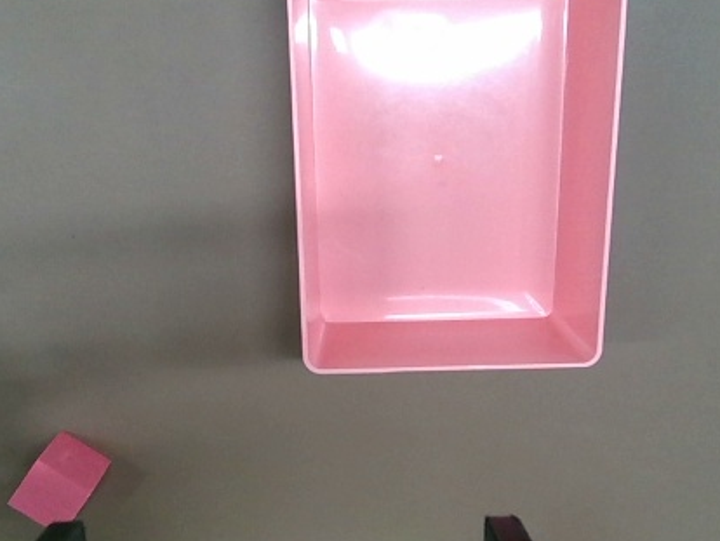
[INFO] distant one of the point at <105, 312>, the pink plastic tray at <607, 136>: The point at <105, 312>
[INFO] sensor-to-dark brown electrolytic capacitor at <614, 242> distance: Not visible
